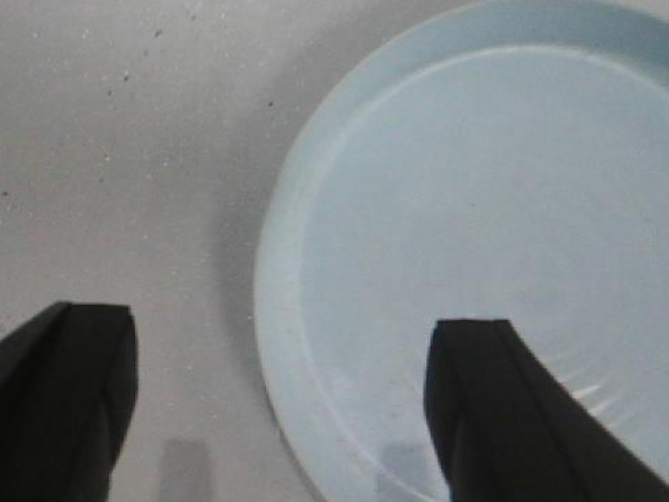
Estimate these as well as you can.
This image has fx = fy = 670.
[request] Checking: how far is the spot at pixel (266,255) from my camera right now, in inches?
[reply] 9.0
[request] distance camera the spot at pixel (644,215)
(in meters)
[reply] 0.244
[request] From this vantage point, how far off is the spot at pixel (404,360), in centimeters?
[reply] 23.4
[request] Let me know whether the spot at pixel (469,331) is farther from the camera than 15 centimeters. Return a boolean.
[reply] false
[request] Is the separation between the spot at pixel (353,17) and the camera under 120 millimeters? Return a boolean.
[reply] false
